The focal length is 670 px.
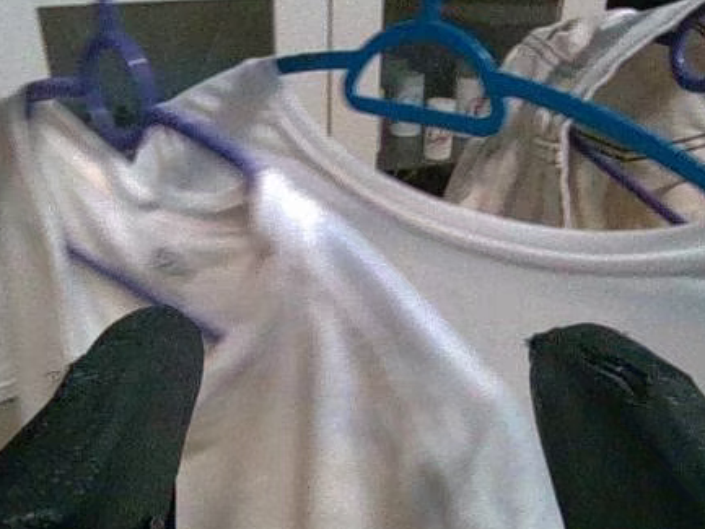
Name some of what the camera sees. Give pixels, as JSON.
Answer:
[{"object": "purple hanger", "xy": [121, 82]}, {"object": "beige garment", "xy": [601, 147]}, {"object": "blue hanger", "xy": [440, 57]}]

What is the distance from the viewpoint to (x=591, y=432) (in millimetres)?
83

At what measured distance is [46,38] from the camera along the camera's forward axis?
0.627 m

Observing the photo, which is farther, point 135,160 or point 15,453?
point 135,160

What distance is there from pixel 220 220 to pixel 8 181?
101 millimetres

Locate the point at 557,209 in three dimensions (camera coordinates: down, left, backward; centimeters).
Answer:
(-3.1, -11.7, -38.9)

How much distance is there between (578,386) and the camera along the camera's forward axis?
0.289 feet

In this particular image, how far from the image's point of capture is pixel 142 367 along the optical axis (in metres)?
0.079

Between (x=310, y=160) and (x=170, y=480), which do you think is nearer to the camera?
(x=170, y=480)

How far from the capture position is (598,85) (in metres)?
0.342

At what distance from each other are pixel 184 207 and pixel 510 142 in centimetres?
23.2

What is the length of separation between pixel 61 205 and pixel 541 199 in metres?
0.272

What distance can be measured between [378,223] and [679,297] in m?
0.123

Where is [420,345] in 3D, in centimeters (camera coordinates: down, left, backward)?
(2.6, -2.1, -21.0)

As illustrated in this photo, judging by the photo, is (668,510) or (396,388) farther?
(396,388)

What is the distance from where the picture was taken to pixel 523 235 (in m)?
0.267

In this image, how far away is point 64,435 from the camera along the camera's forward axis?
6.5 centimetres

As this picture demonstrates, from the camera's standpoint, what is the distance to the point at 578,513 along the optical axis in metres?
0.084
